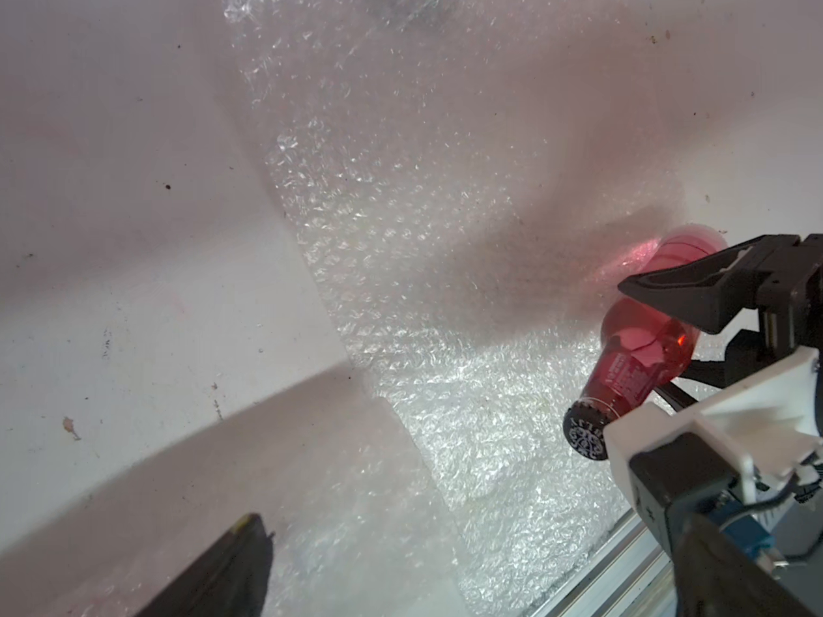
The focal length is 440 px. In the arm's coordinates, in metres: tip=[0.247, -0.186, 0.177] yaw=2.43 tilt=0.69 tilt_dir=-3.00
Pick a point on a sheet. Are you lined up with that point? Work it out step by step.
Sheet: pixel (447, 211)
Where the gripper would land if lowered straight down: (322, 402)
Error right in the picture ≈ 0.074 m
Error up in the picture ≈ 0.104 m
Picture right, in the arm's axes = (cos(yaw), sin(yaw)) = (cos(2.43), sin(2.43)) = (-0.757, 0.653)
Picture up, in the arm's axes = (-sin(yaw), cos(yaw)) = (-0.653, -0.757)
Move = error right × picture right + error up × picture up = 0.074 × (-0.757, 0.653) + 0.104 × (-0.653, -0.757) = (-0.124, -0.030) m
Target = tip + move = (0.247, -0.186) + (-0.124, -0.030) = (0.123, -0.216) m
Length of the move = √((-0.124)² + (-0.030)²) = 0.128 m
Lined up (within 0.02 m)? 0.128 ≥ 0.02, so no
